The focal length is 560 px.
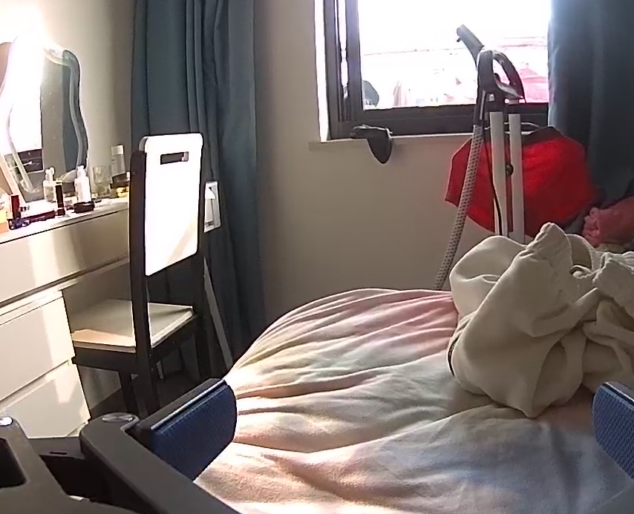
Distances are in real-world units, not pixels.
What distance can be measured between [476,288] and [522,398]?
0.213 m

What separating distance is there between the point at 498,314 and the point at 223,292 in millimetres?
1628

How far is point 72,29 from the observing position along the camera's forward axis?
1682 millimetres

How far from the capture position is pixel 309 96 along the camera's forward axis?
195.1cm

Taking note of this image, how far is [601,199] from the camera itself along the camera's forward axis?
1.517 meters

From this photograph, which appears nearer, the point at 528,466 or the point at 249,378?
the point at 528,466

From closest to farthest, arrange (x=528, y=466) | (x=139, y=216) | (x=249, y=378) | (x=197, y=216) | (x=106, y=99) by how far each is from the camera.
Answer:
(x=528, y=466) → (x=249, y=378) → (x=139, y=216) → (x=197, y=216) → (x=106, y=99)

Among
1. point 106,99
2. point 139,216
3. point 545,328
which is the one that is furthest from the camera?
point 106,99

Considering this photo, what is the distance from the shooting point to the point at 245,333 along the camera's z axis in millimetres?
2098

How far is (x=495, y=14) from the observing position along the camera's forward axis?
175.9 centimetres

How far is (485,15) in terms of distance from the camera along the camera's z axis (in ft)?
5.823

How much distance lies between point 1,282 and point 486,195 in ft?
3.993

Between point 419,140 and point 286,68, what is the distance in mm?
567

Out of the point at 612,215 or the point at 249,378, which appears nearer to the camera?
the point at 249,378

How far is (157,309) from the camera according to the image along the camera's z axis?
1656mm

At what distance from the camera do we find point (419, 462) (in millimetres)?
433

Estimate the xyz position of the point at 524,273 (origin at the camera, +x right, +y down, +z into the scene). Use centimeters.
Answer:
(20.5, 1.7, 52.1)

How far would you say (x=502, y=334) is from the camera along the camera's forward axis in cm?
50.9

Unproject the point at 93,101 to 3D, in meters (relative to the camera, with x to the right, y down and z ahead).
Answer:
(-0.827, -0.550, 1.838)

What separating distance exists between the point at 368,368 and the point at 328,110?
154.0 cm

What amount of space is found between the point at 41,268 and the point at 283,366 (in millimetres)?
793

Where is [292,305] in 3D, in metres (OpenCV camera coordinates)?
(-0.096, 0.182, 2.102)

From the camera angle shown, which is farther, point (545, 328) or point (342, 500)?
point (545, 328)
